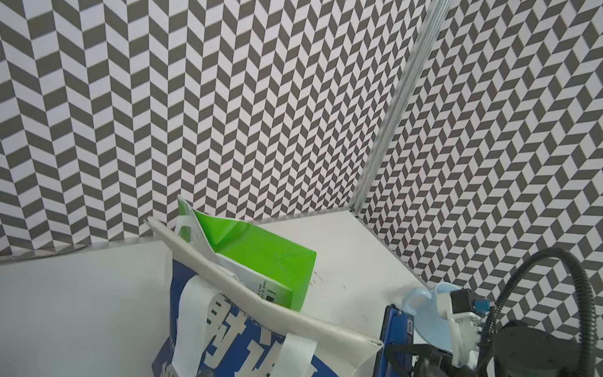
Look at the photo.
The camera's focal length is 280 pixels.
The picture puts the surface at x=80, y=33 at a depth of 37.4 centimeters.
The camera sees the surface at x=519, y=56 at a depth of 56.4 centimeters.
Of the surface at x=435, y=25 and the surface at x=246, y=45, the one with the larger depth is the surface at x=435, y=25.
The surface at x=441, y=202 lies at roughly 69.3 centimeters from the camera.
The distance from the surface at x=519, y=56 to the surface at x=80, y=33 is 72.2 centimeters.
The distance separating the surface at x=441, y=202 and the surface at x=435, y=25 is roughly 37.9 centimeters.
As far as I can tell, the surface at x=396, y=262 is 73.6 centimeters from the camera.
